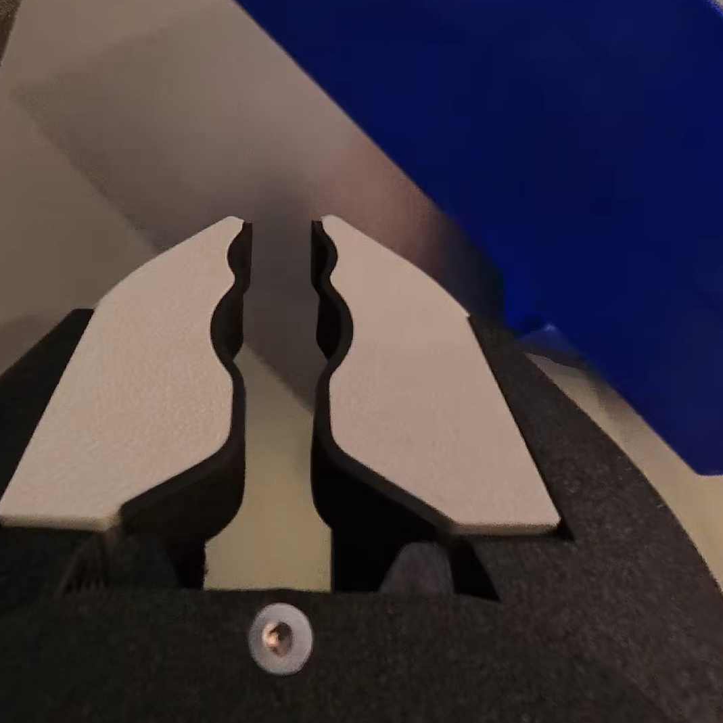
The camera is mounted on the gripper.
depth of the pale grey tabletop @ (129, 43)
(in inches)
approximately 14.0 inches
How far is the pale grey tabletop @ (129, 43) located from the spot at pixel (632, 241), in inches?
approximately 14.7 inches
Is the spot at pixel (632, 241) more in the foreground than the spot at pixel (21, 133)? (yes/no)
yes
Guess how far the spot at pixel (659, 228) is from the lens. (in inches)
approximately 6.7 inches
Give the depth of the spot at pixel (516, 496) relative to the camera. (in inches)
approximately 2.9 inches
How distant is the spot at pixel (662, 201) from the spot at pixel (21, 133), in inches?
approximately 14.1 inches
